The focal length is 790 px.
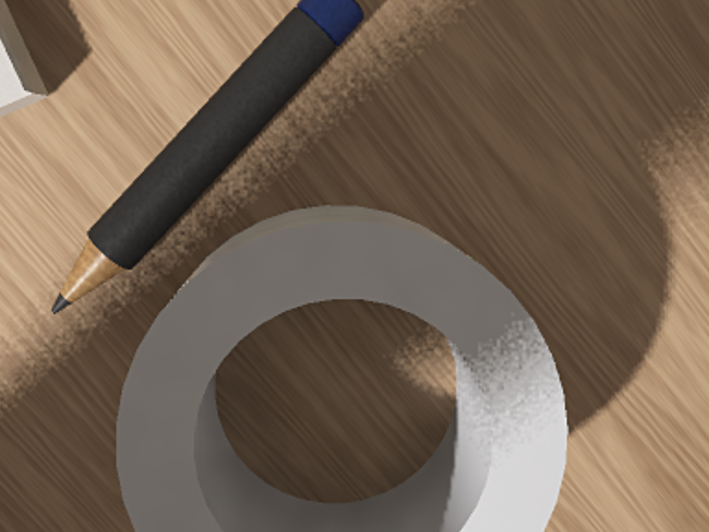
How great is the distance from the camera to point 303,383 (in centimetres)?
25.0

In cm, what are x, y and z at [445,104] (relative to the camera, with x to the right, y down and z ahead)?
(2.8, -4.9, 23.9)

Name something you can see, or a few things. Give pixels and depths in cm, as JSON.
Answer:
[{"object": "marker", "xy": [215, 137], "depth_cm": 22.0}]

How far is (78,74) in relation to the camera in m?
0.23

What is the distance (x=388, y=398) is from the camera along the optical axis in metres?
0.25

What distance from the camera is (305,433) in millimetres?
252

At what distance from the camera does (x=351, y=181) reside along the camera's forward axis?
0.790 ft

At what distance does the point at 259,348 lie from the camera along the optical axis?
247 millimetres

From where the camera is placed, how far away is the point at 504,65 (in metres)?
0.24

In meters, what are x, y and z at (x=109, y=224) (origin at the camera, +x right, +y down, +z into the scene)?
(-0.069, -0.012, 0.223)

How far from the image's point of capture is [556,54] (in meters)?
0.24
